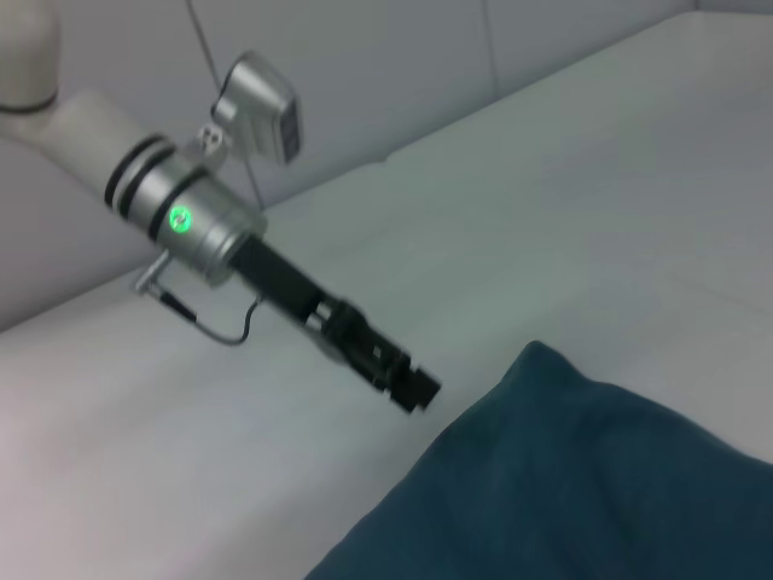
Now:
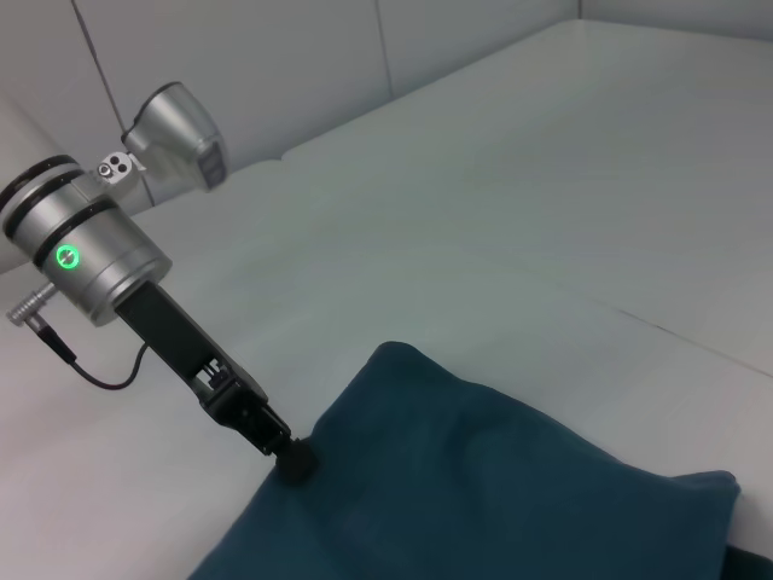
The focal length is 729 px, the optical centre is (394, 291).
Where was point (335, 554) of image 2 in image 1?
[456, 550]
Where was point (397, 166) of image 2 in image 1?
[505, 164]
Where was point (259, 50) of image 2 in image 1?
[366, 53]
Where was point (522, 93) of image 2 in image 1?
[636, 87]
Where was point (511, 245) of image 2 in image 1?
[632, 239]
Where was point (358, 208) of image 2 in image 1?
[465, 206]
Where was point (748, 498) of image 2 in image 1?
out of view
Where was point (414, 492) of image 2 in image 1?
[538, 490]
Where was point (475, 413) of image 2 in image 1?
[601, 411]
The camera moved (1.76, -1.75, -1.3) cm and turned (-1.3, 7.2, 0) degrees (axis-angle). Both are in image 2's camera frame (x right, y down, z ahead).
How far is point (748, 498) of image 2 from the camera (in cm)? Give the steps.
In image 1: out of view, so can't triangulate
Depth by eye ≈ 41.7 cm
